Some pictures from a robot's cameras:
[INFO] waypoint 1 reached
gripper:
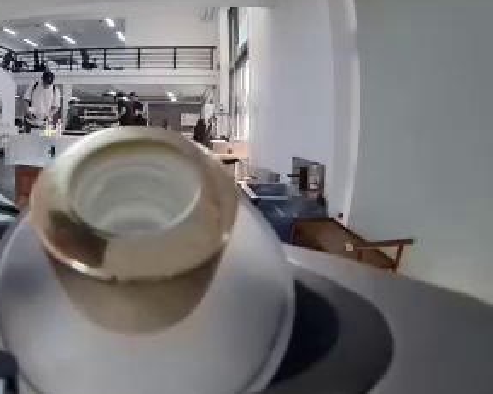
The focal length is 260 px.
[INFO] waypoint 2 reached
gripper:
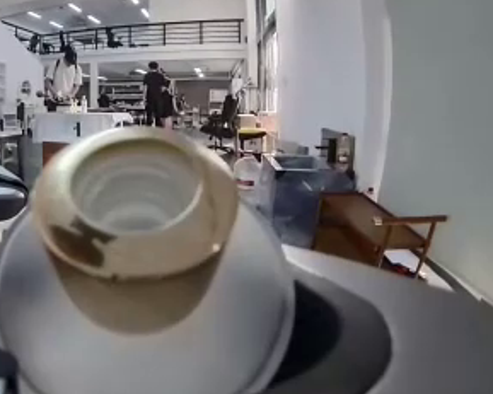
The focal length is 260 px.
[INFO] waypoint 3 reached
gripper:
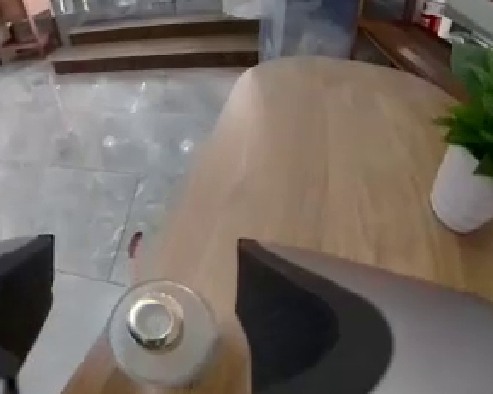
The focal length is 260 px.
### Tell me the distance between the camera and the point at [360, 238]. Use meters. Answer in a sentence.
It's 0.31 meters away.

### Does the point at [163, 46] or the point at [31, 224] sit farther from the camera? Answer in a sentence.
It's the point at [163, 46].

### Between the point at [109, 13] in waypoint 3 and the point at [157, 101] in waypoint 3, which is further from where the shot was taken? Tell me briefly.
the point at [109, 13] in waypoint 3

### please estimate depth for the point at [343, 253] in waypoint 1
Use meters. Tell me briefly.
1.42 meters from the camera.

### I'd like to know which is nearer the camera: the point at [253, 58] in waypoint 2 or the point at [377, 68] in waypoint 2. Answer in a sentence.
It looks like the point at [377, 68] in waypoint 2 is nearer.

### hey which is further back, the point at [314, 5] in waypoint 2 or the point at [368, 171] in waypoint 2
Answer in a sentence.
The farther one is the point at [314, 5] in waypoint 2.

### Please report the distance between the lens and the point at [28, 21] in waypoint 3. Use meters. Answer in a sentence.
The camera is 1.22 meters from the point at [28, 21] in waypoint 3.

